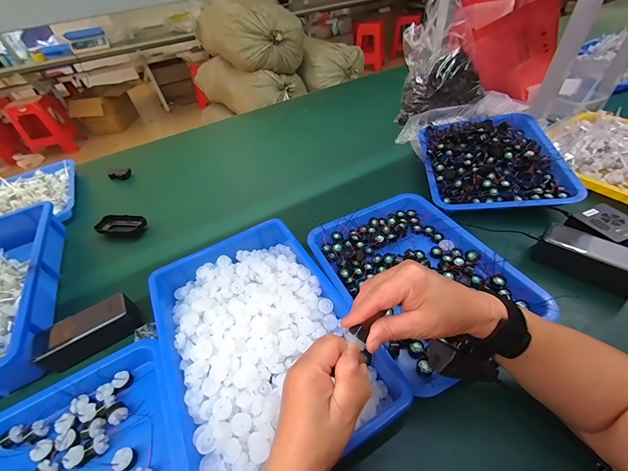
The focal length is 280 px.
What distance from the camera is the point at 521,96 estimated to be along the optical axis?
84.8 centimetres

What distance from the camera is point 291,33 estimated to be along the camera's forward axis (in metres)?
1.808

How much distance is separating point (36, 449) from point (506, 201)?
82.4 centimetres

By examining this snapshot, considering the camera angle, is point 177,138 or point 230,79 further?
point 230,79

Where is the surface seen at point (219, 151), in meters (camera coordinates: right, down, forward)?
(-0.317, -0.282, 0.935)

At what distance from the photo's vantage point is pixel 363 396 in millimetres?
231

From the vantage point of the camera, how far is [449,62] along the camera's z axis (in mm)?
789

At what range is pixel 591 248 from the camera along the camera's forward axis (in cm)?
43.1

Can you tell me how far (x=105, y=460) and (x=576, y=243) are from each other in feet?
2.379

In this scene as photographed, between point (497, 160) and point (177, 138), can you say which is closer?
point (497, 160)

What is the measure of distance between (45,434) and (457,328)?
1.689 feet

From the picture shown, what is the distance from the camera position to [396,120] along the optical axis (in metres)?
0.903

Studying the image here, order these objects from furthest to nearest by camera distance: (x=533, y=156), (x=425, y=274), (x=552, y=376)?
(x=533, y=156) > (x=552, y=376) > (x=425, y=274)

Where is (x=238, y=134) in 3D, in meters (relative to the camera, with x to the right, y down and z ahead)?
(-0.253, -0.340, 0.937)

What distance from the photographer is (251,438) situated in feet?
0.992

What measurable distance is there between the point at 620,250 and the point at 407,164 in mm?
399

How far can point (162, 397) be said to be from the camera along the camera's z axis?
35.5 cm

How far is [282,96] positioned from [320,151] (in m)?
1.239

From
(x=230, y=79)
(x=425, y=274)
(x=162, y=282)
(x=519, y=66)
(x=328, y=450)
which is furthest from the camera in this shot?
(x=230, y=79)

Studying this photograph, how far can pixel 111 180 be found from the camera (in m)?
0.840

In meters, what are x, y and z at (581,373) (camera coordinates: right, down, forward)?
(0.257, 0.133, 0.268)

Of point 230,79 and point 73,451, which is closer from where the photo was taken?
point 73,451

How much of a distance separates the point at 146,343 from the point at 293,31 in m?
2.044
